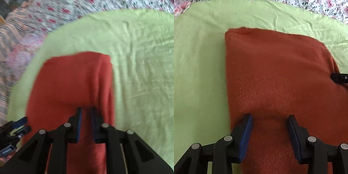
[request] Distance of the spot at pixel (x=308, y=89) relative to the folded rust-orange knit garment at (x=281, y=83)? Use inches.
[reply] 1.5 in or so.
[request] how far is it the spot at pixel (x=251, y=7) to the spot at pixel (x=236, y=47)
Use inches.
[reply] ~11.9 in
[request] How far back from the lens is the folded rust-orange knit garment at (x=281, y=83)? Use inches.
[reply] It's roughly 5.5 in from the lens.
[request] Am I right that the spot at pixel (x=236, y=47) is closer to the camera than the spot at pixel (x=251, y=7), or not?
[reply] Yes
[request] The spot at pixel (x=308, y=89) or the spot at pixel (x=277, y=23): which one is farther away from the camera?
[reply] The spot at pixel (x=277, y=23) is farther.
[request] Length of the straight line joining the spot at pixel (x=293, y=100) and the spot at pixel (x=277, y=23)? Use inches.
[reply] 11.8 in or so.
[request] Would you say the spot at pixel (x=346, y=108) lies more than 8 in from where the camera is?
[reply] No
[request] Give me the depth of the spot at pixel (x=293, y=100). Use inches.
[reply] About 5.1 in.
